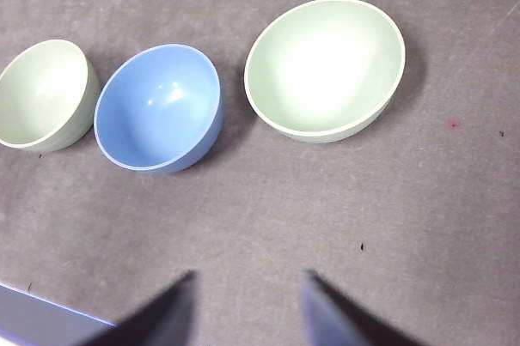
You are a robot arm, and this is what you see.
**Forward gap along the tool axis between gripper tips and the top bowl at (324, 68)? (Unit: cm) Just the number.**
30.5

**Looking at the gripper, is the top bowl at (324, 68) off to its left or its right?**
right

